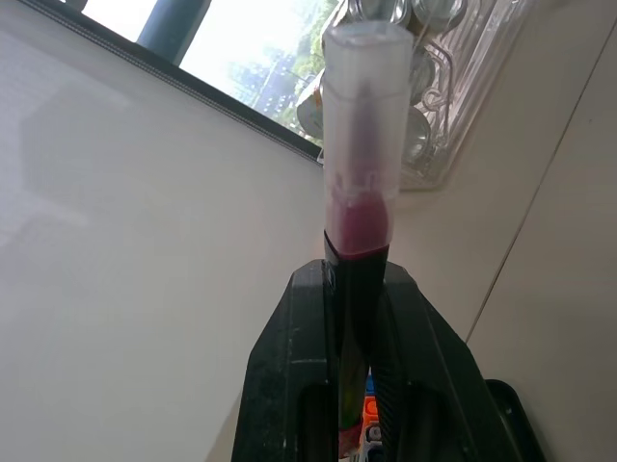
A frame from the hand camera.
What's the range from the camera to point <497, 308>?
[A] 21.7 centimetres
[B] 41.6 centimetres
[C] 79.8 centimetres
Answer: A
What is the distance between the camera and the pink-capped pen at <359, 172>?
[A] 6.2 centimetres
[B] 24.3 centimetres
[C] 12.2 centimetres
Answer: A
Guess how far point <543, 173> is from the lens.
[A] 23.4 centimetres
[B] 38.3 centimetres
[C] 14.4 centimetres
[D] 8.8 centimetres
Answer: A
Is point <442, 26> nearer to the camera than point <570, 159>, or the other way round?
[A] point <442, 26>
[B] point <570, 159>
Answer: B
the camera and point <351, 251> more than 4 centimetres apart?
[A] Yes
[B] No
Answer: A
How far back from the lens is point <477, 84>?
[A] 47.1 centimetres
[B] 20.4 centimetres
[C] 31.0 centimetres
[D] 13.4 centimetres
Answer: C
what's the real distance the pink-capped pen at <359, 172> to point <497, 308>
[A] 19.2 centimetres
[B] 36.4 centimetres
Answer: A
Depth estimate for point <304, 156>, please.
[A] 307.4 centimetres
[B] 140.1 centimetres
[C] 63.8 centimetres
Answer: C
